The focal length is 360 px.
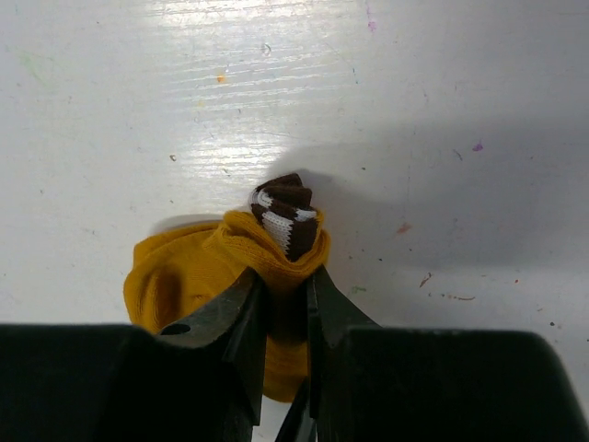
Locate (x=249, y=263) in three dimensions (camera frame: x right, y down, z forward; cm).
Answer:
(-1.9, 1.6, 13.0)

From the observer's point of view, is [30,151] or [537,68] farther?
[30,151]

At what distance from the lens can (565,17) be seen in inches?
4.03

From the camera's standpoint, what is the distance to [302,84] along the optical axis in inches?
5.12

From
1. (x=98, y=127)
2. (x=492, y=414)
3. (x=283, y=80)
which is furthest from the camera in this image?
(x=98, y=127)

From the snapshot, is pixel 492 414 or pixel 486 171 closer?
pixel 492 414

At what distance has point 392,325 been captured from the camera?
6.85 inches

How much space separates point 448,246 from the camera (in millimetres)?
147

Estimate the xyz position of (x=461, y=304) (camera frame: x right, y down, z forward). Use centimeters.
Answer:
(7.0, 3.7, 15.8)

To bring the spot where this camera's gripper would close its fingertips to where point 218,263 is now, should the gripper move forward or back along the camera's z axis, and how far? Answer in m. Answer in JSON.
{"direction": "forward", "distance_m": 0.021}

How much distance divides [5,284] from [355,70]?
0.870 feet

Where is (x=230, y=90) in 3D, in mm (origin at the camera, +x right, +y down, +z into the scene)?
(-27, -49, 138)

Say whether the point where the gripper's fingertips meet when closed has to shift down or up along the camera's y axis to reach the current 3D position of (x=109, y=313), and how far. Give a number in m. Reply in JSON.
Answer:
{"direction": "down", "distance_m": 0.041}

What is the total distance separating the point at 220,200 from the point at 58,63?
0.088m

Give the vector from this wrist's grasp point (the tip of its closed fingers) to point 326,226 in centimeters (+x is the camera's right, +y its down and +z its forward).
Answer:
(1.6, -1.5, 0.7)

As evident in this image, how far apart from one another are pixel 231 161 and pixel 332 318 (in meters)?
0.092

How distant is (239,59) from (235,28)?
1.0cm

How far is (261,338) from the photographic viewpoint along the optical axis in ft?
0.351

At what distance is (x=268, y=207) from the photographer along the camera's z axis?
0.435 ft

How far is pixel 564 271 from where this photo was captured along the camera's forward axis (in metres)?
0.139

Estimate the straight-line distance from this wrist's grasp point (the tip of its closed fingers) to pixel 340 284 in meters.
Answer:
0.034

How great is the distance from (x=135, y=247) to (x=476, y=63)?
165 mm

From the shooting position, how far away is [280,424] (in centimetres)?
24.2

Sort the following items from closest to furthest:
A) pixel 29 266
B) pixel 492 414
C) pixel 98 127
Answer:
pixel 492 414 < pixel 98 127 < pixel 29 266

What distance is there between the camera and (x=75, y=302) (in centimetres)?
23.1

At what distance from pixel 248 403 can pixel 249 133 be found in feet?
0.324

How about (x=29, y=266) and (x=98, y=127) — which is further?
(x=29, y=266)
